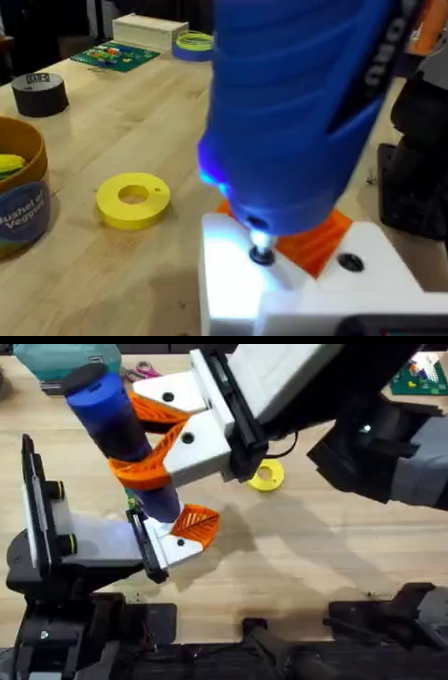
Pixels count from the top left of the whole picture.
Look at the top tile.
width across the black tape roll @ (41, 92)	9 centimetres.
